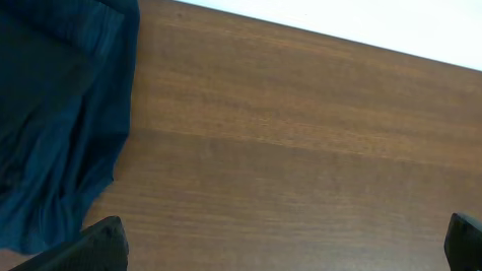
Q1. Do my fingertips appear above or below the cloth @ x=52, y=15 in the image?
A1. The fingertips appear below the cloth @ x=52, y=15 in the image.

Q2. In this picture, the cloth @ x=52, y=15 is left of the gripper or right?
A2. I'd say left.

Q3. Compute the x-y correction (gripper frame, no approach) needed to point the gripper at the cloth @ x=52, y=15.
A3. The gripper should go 0.213 metres left and 0.025 metres up.

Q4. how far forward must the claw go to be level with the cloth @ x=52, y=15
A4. Estimated 0.231 metres.

